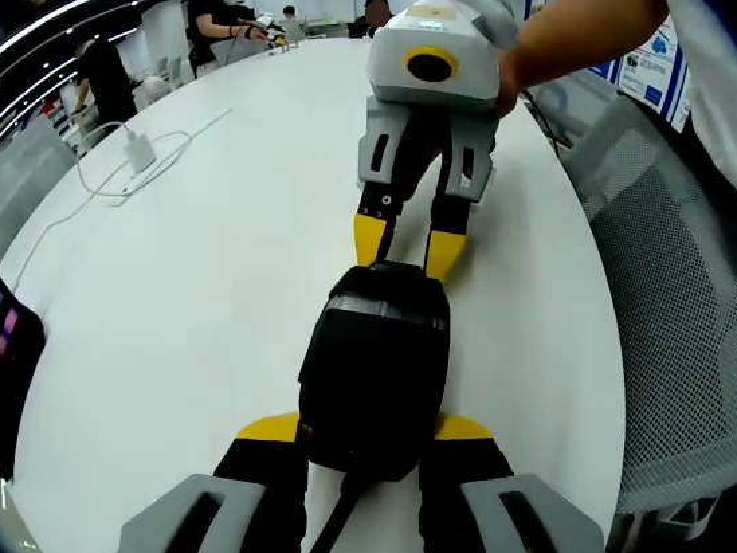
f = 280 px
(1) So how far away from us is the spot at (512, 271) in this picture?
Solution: 20.3 cm
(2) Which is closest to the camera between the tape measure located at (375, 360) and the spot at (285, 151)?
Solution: The tape measure located at (375, 360)
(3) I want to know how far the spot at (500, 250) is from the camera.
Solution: 21.6 cm
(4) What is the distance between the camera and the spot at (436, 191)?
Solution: 16.8 cm
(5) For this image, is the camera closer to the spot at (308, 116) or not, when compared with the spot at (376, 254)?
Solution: No
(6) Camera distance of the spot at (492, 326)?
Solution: 17.7 cm
